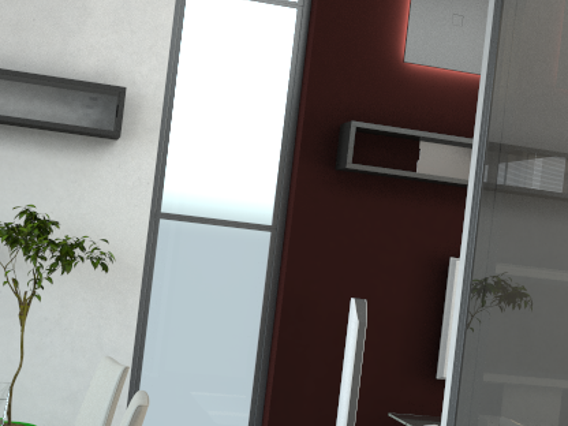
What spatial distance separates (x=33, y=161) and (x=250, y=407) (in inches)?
82.9

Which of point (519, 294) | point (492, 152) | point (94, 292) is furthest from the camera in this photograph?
point (94, 292)

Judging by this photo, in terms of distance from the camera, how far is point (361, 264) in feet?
26.2

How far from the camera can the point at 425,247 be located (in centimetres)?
808

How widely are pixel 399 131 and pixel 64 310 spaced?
2.36m

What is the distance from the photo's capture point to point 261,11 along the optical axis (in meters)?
8.11

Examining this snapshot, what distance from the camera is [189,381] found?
8.00 meters

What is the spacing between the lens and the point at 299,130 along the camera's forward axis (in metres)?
8.01

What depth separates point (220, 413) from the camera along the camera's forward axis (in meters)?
8.04

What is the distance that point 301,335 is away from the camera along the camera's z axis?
7.92 m

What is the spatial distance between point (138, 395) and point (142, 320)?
4390 mm

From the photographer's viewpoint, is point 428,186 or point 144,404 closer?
point 144,404

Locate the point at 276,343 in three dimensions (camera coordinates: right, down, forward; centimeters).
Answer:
(-5, 85, 792)

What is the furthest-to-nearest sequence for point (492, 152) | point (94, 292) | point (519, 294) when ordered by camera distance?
point (94, 292) → point (492, 152) → point (519, 294)

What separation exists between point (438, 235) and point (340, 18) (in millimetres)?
1581

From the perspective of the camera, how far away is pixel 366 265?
8.00 m

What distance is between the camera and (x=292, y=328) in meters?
7.91

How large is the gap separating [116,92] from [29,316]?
4.83 feet

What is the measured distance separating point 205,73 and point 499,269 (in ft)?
16.2

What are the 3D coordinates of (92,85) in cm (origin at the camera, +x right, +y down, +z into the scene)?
(-113, -76, 738)

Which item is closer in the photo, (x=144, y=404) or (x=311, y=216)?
(x=144, y=404)

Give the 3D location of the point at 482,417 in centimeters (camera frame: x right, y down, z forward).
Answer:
(55, 57, 334)
